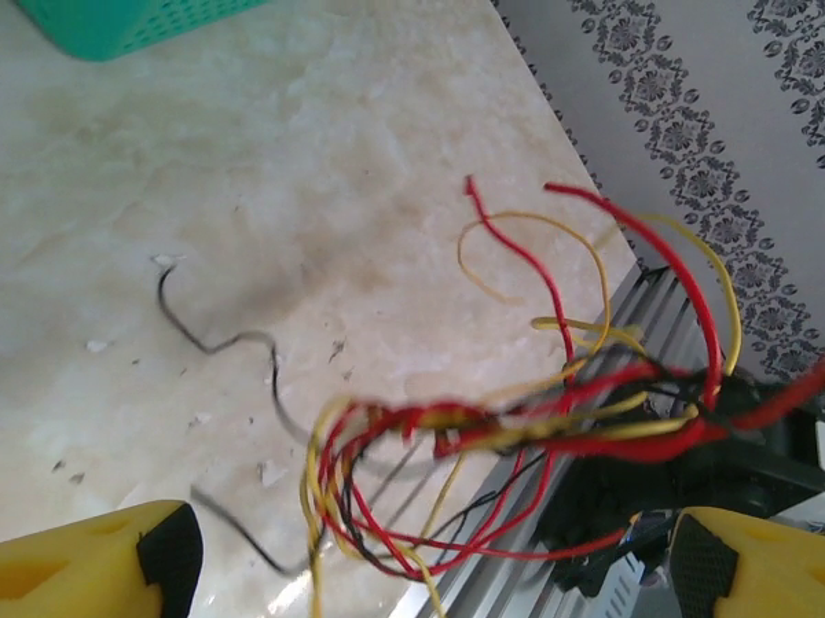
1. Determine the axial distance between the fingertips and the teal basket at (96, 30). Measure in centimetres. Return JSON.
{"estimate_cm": 19.7}
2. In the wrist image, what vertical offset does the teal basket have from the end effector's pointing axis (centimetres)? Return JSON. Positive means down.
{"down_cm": -8.9}
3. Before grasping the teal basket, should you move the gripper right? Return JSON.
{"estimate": false}
